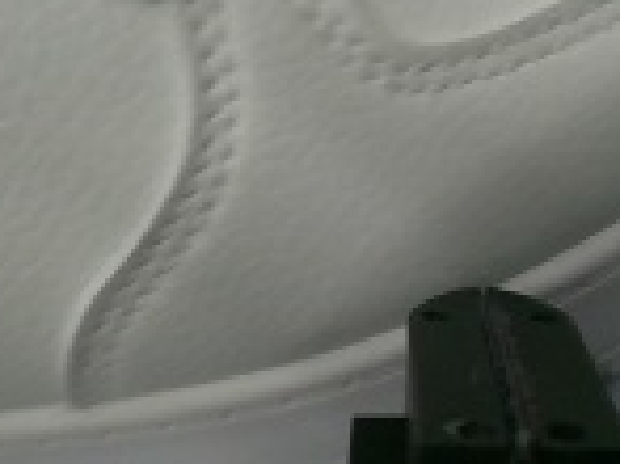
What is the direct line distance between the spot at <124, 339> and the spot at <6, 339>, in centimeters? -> 1.5 centimeters.
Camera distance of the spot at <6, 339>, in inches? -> 4.9 inches.
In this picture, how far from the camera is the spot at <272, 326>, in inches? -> 4.4 inches.
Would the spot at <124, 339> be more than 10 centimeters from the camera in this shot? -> Yep.
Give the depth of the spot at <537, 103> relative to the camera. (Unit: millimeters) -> 115 millimeters.
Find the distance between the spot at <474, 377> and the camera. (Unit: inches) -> 3.3 inches.
